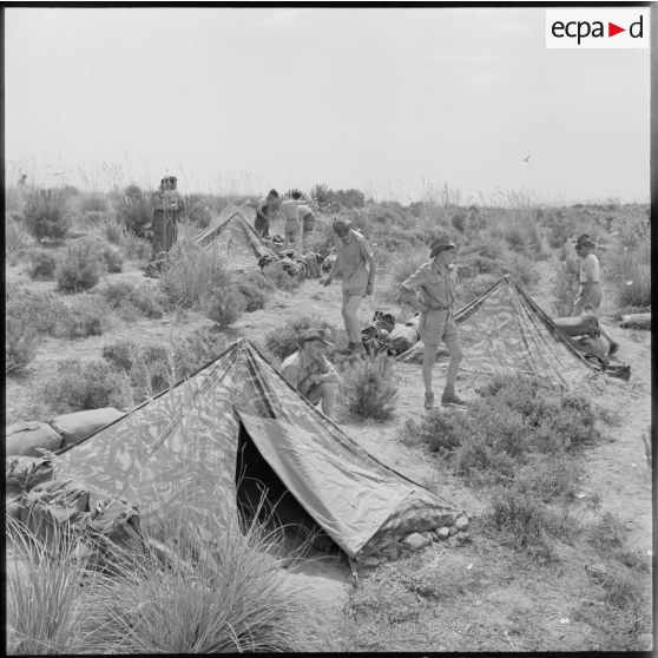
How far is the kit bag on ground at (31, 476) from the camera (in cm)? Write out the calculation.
Edge pixels: (6, 473), (52, 473)
Physical span ≈ 31.5 cm
Span in the image = 52 − 6 = 46 px
Focal length ≈ 870 px
Distance from the camera = focal length × physical span / span in the image = 870 × 31.5 / 46 = 595.8 cm
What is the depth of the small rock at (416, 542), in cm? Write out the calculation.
Edge pixels: (403, 545), (430, 537)
Physical span ≈ 19.1 cm
Span in the image = √((430 − 403)² + (545 − 537)²) = 28 px
Distance from the camera = focal length × physical span / span in the image = 870 × 19.1 / 28 = 593.5 cm
